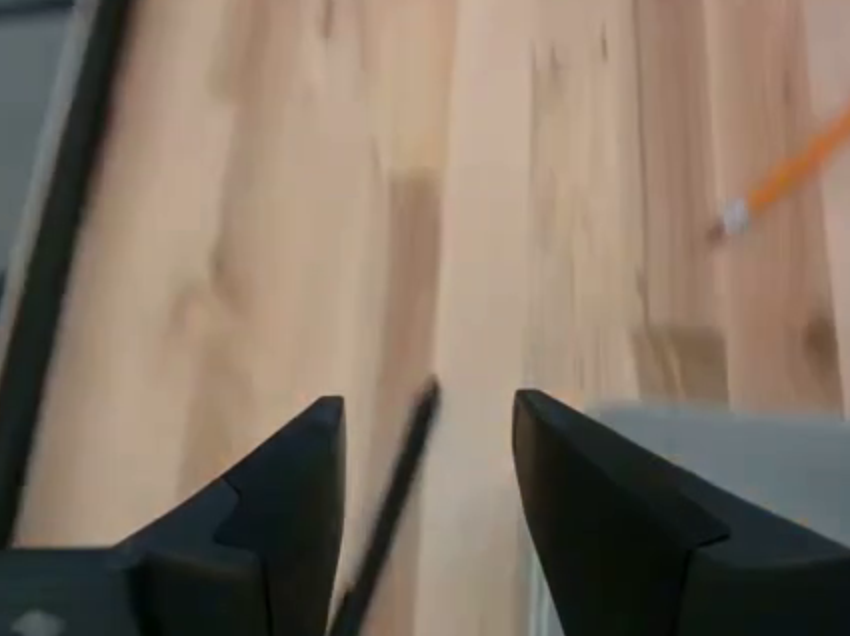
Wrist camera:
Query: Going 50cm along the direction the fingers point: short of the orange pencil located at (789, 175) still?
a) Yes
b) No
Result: b
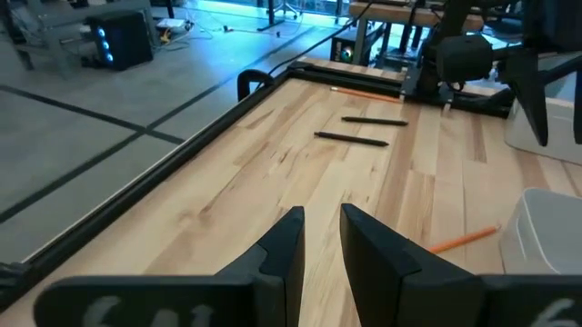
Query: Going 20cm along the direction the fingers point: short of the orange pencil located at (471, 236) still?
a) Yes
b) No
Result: a
